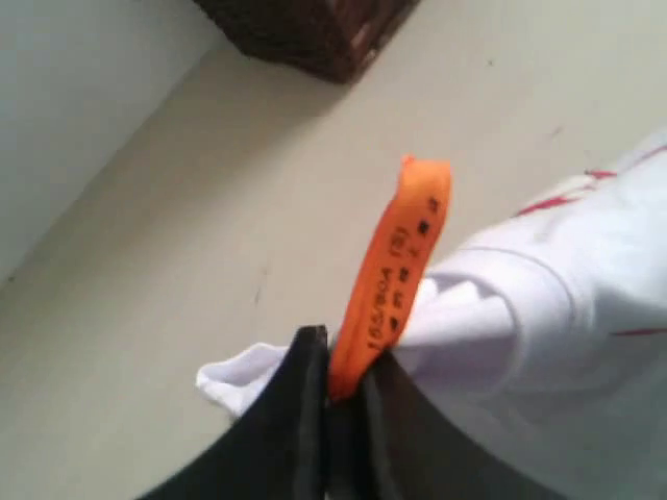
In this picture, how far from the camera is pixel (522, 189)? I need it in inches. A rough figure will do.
Estimated at 17 inches.

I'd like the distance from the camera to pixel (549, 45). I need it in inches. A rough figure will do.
Close to 19 inches.

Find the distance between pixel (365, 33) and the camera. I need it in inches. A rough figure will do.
Close to 21 inches.

